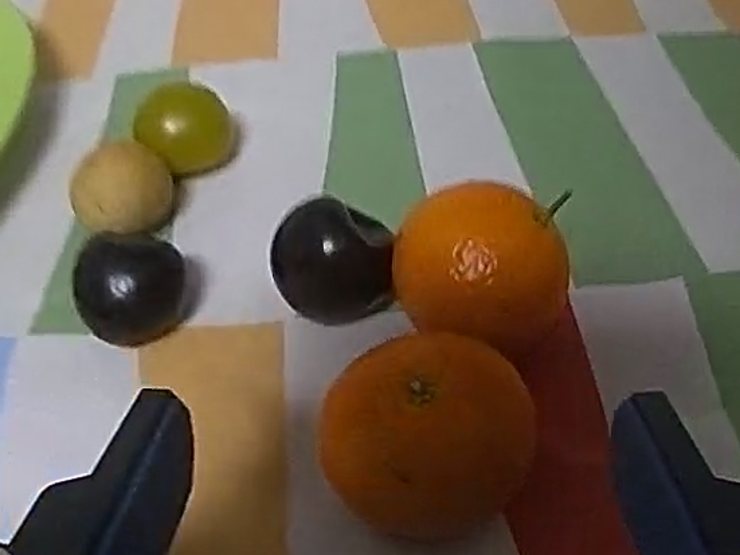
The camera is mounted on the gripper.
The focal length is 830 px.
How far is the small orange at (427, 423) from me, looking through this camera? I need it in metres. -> 0.141 metres
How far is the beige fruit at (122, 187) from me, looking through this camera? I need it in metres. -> 0.206 metres
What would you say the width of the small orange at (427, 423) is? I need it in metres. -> 0.040 metres
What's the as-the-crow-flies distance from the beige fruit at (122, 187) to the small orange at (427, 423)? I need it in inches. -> 4.3 inches
